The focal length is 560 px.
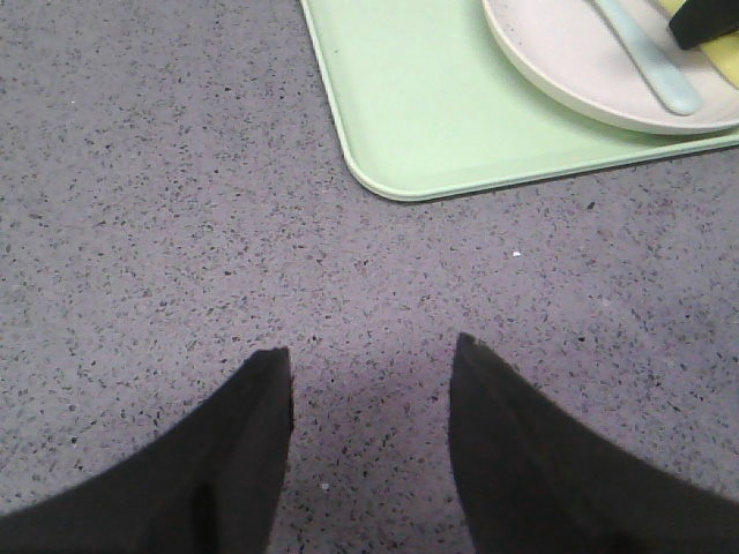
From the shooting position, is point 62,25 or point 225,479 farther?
point 62,25

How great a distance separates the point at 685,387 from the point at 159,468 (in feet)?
0.846

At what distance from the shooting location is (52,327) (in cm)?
25.5

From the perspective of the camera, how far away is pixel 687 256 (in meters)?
0.295

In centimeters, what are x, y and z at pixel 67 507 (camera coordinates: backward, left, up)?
(-6.4, 3.4, -2.9)

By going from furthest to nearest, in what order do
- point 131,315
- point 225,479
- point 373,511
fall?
point 131,315, point 373,511, point 225,479

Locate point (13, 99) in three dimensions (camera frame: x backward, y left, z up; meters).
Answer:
(-0.314, 0.196, 0.083)

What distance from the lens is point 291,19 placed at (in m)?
0.359

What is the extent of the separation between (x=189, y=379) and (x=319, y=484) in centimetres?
7.2

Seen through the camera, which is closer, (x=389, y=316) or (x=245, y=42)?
(x=389, y=316)

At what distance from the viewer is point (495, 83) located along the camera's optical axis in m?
0.343

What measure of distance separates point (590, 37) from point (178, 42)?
25.6 cm

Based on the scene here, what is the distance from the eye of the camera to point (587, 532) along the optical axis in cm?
6.1

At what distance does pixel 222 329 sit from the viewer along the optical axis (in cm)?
26.0

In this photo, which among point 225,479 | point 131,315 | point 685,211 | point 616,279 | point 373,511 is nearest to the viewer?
point 225,479

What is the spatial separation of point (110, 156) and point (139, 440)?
0.150m

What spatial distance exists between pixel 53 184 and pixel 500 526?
0.282 metres

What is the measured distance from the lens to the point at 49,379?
0.244 meters

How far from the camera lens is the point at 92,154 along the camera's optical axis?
300 mm

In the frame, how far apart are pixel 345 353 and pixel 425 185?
3.99 inches

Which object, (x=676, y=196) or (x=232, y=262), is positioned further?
(x=676, y=196)

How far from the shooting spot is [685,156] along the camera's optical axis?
1.075 ft

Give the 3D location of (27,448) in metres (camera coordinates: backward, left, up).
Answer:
(-0.231, 0.139, -0.080)
